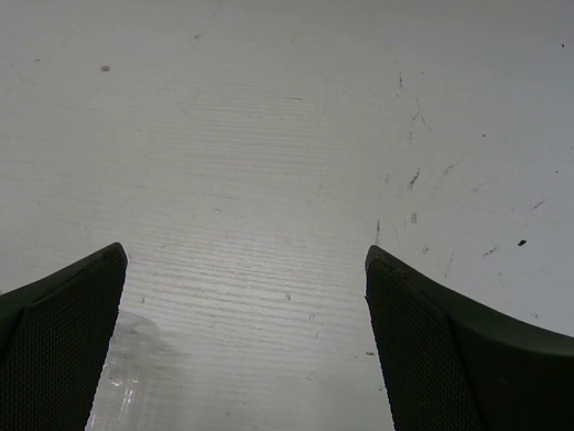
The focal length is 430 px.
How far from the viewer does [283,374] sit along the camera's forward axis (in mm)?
223

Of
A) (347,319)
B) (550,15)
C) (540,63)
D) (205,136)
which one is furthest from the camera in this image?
(550,15)

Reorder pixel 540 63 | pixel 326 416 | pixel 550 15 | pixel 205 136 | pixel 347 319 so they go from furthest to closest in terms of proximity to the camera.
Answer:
pixel 550 15 > pixel 540 63 > pixel 205 136 > pixel 347 319 > pixel 326 416

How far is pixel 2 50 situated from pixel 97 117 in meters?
0.111

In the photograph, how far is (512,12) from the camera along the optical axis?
0.341 meters

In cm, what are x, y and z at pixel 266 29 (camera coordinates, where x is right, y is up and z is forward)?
(-1.6, 14.4, 33.0)

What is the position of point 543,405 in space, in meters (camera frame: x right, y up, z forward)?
(0.033, -0.024, 0.057)

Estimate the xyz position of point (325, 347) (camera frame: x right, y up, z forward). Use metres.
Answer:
(0.020, -0.069, 0.229)

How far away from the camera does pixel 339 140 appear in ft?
0.939

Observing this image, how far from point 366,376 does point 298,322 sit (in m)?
0.044

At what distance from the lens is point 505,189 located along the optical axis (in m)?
0.273

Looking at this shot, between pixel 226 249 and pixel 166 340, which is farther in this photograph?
pixel 226 249

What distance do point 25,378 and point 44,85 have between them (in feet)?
0.922

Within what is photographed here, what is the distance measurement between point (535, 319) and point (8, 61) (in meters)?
0.394

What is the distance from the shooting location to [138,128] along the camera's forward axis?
28.7 centimetres

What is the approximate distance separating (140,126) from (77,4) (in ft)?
0.470

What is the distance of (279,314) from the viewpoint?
0.236 meters

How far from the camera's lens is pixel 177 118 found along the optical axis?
11.48 inches

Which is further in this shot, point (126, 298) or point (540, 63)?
point (540, 63)

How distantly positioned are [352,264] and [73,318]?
16.9 cm

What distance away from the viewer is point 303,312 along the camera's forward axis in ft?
0.777

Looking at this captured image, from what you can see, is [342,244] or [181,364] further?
[342,244]

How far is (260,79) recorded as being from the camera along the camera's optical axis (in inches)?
12.10
